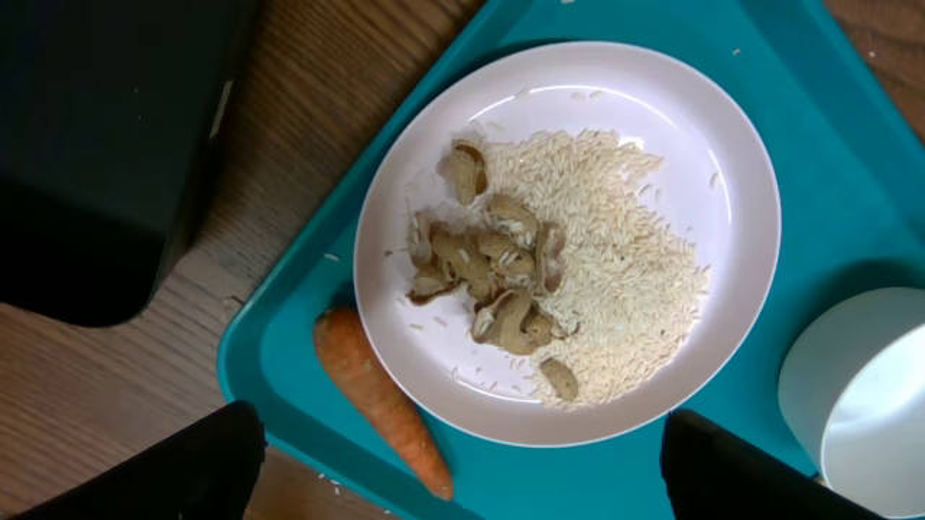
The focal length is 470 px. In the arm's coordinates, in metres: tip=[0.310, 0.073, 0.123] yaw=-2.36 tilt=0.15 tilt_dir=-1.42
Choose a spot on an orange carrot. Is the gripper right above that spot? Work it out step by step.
Orange carrot: at (351, 366)
Where the gripper would land: (440, 256)
Gap right in the image: about -0.039 m
Gap up in the image: about -0.047 m
Image right, in the arm's axes = (cos(yaw), sin(yaw)) = (cos(-2.36), sin(-2.36)) = (-0.710, -0.704)
Image up, in the arm's axes = (-sin(yaw), cos(yaw)) = (0.704, -0.710)
Move = gap right * image right + gap up * image up = -0.039 * (-0.710, -0.704) + (-0.047) * (0.704, -0.710) = (-0.005, 0.061) m
New position = tip + move = (0.310, 0.073) + (-0.005, 0.061) = (0.305, 0.134) m
Distance to move = sqrt((-0.005)^2 + 0.061^2) = 0.061 m
Lined up (within 0.02 m)? 0.061 >= 0.02, so no
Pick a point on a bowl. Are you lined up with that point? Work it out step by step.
Bowl: at (875, 345)
Where the gripper would land: (440, 256)
Gap right in the image: about 0.186 m
Gap up in the image: about -0.037 m
Image right, in the arm's axes = (cos(yaw), sin(yaw)) = (cos(-2.36), sin(-2.36)) = (-0.710, -0.704)
Image up, in the arm's axes = (-sin(yaw), cos(yaw)) = (0.704, -0.710)
Move = gap right * image right + gap up * image up = 0.186 * (-0.710, -0.704) + (-0.037) * (0.704, -0.710) = (-0.158, -0.105) m
New position = tip + move = (0.310, 0.073) + (-0.158, -0.105) = (0.152, -0.032) m
Distance to move = sqrt((-0.158)^2 + (-0.105)^2) = 0.190 m
Lined up (within 0.02 m)? 0.190 >= 0.02, so no
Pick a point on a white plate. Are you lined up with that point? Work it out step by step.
White plate: at (659, 103)
Where the gripper would land: (440, 256)
Gap right in the image: about 0.091 m
Gap up in the image: about 0.062 m
Image right, in the arm's axes = (cos(yaw), sin(yaw)) = (cos(-2.36), sin(-2.36)) = (-0.710, -0.704)
Image up, in the arm's axes = (-sin(yaw), cos(yaw)) = (0.704, -0.710)
Move = gap right * image right + gap up * image up = 0.091 * (-0.710, -0.704) + 0.062 * (0.704, -0.710) = (-0.021, -0.108) m
New position = tip + move = (0.310, 0.073) + (-0.021, -0.108) = (0.289, -0.035) m
Distance to move = sqrt((-0.021)^2 + (-0.108)^2) = 0.110 m
Lined up (within 0.02 m)? 0.110 >= 0.02, so no
